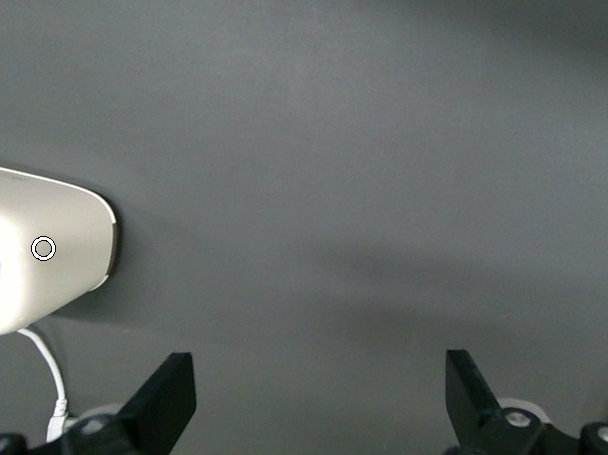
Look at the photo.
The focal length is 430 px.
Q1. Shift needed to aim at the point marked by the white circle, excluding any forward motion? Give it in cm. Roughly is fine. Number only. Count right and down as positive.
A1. (-27, -1)

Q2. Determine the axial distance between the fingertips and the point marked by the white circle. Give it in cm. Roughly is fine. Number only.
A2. 24

